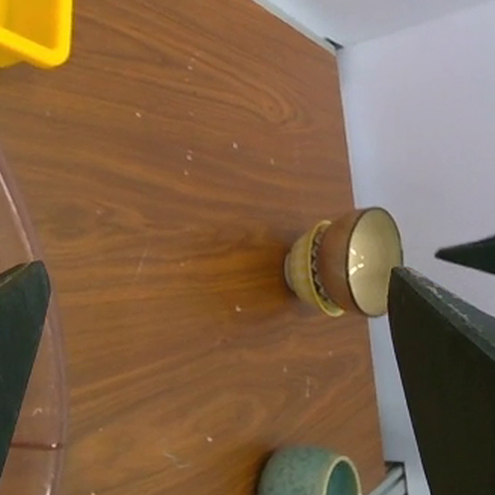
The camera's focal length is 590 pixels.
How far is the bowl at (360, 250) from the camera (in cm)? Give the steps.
Actual size ≈ 11.6 cm
Opposite edges: (360, 209), (360, 312)
Size in pixels = 312 - 209 = 103 px
Distance from the camera = focal length * actual size / size in pixels = 590 * 11.6 / 103 = 66.4 cm
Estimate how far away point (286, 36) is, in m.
0.893
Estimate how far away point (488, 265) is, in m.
0.572
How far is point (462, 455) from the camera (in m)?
0.098
